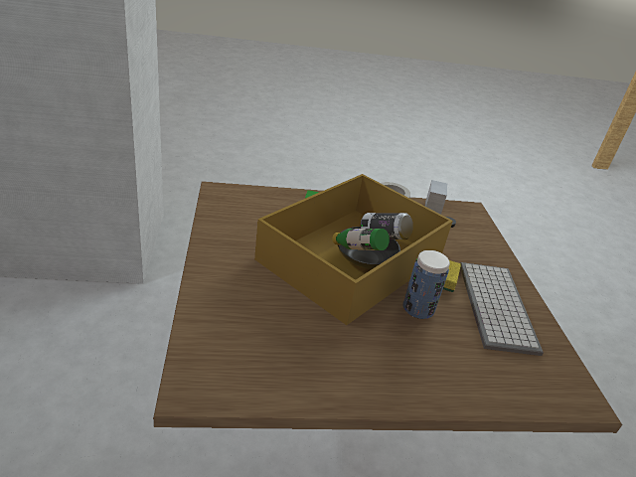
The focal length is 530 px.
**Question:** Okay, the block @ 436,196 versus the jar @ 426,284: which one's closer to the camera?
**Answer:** The nearer one is the jar.

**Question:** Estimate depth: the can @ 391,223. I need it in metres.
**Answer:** The depth is 1.31 m.

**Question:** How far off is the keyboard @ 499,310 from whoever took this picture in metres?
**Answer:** Close to 1.26 m.

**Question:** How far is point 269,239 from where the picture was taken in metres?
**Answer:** It's roughly 1.25 m from the lens.

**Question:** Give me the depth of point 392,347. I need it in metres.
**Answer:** 1.13 m or so.

